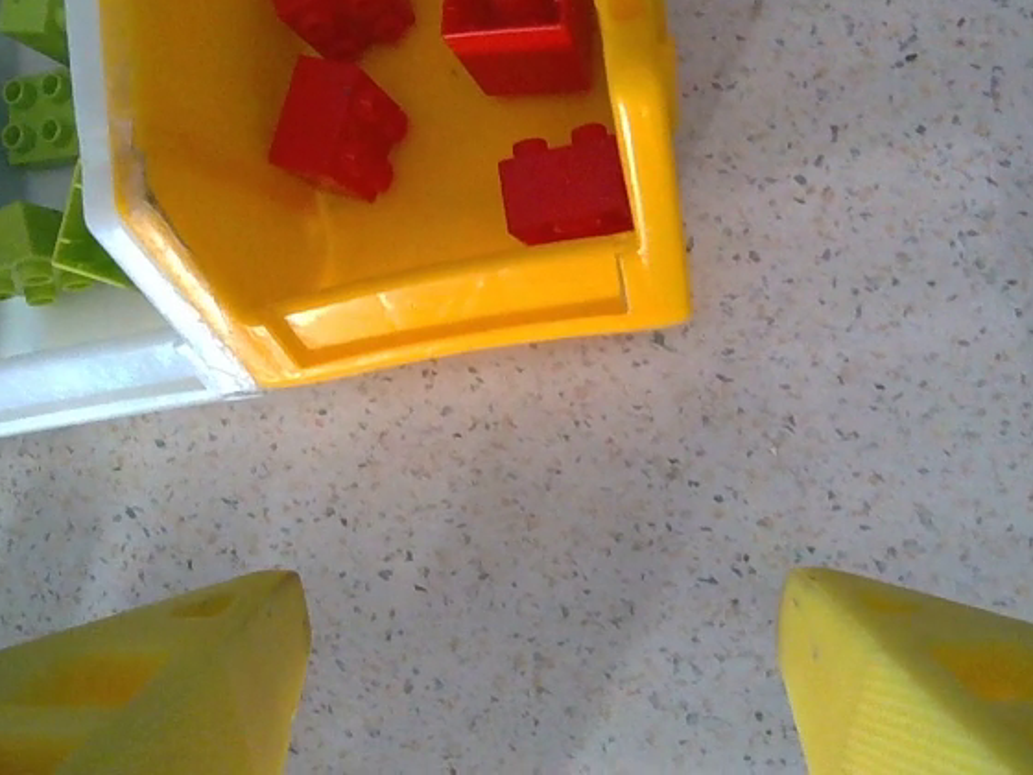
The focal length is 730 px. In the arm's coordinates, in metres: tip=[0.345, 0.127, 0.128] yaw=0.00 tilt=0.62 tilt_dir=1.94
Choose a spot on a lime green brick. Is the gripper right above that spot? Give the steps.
Lime green brick: pixel (78, 253)
Going straight down, the gripper lands at: (639, 505)
Offset right in the image: about -0.151 m
Offset up in the image: about 0.072 m
Image right, in the arm's axes = (cos(yaw), sin(yaw)) = (cos(0.00), sin(0.00)) = (1.000, 0.000)
Image up, in the arm's axes = (-sin(yaw), cos(yaw)) = (0.000, 1.000)
Move = offset right * image right + offset up * image up = -0.151 * (1.000, 0.000) + 0.072 * (0.000, 1.000) = (-0.151, 0.072) m
Goal = tip + move = (0.345, 0.127) + (-0.151, 0.072) = (0.194, 0.199) m
Length of the move = sqrt((-0.151)^2 + 0.072^2) = 0.167 m
Lined up (within 0.02 m)? 0.167 >= 0.02, so no
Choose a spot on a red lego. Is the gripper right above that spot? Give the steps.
Red lego: pixel (340, 128)
Going straight down, the gripper lands at: (639, 505)
Offset right in the image: about -0.075 m
Offset up in the image: about 0.105 m
Image right, in the arm's axes = (cos(yaw), sin(yaw)) = (cos(0.00), sin(0.00)) = (1.000, 0.000)
Image up, in the arm's axes = (-sin(yaw), cos(yaw)) = (0.000, 1.000)
Move = offset right * image right + offset up * image up = -0.075 * (1.000, 0.000) + 0.105 * (0.000, 1.000) = (-0.075, 0.105) m
Goal = tip + move = (0.345, 0.127) + (-0.075, 0.105) = (0.270, 0.232) m
Length of the move = sqrt((-0.075)^2 + 0.105^2) = 0.129 m
Lined up (within 0.02 m)? 0.129 >= 0.02, so no
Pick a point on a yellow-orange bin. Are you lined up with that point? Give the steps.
Yellow-orange bin: pixel (178, 0)
Going straight down, the gripper lands at: (639, 505)
Offset right in the image: about -0.103 m
Offset up in the image: about 0.128 m
Image right, in the arm's axes = (cos(yaw), sin(yaw)) = (cos(0.00), sin(0.00)) = (1.000, 0.000)
Image up, in the arm's axes = (-sin(yaw), cos(yaw)) = (0.000, 1.000)
Move = offset right * image right + offset up * image up = -0.103 * (1.000, 0.000) + 0.128 * (0.000, 1.000) = (-0.103, 0.128) m
Goal = tip + move = (0.345, 0.127) + (-0.103, 0.128) = (0.242, 0.255) m
Length of the move = sqrt((-0.103)^2 + 0.128^2) = 0.164 m
Lined up (within 0.02 m)? 0.164 >= 0.02, so no
